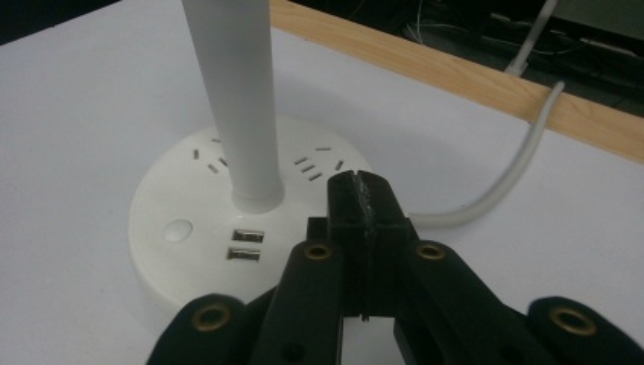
[INFO] line length the spot at 398,61 to the spot at 549,168 (mm): 174
[INFO] d(the spot at 284,40, the spot at 195,213) (mm): 217
[INFO] estimated depth of the spot at 530,291 (mm): 159
[INFO] camera-to-spot at 233,236 distance (mm): 138
